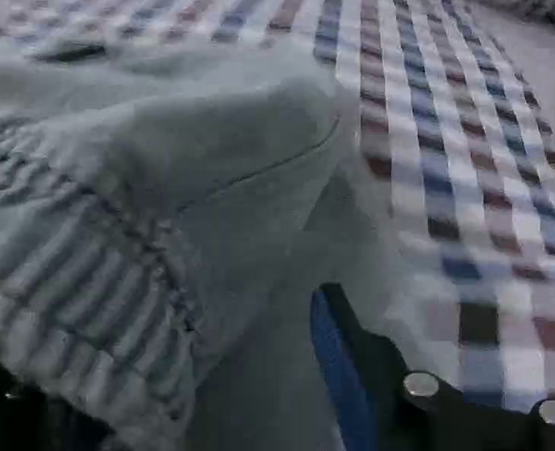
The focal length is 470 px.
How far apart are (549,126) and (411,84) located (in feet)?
0.541

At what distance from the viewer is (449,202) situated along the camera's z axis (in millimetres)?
312

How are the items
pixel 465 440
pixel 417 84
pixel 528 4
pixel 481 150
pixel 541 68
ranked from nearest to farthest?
1. pixel 465 440
2. pixel 481 150
3. pixel 417 84
4. pixel 541 68
5. pixel 528 4

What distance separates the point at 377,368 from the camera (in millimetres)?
88

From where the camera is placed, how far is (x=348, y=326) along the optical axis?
4.06 inches

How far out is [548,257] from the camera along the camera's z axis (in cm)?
28.0

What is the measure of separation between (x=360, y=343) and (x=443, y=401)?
0.081 feet

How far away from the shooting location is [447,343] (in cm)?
20.9

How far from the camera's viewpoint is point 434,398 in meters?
0.076

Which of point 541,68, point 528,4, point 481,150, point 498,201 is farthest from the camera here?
point 528,4

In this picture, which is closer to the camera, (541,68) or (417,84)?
(417,84)

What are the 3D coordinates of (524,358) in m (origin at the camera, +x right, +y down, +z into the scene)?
(0.123, 0.067, 0.205)

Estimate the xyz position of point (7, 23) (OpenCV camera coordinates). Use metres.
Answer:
(-0.296, -0.220, 0.425)

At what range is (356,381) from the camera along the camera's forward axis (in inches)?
3.40

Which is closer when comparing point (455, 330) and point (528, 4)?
point (455, 330)

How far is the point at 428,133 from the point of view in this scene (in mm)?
374

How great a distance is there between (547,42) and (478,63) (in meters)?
0.334

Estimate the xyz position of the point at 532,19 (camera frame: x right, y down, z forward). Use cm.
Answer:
(53.6, -40.0, 80.0)

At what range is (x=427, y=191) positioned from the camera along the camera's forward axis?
31.6 cm

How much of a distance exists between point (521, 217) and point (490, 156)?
0.256ft

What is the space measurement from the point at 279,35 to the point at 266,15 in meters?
0.062

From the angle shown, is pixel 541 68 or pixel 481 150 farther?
pixel 541 68

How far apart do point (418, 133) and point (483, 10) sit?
570 millimetres
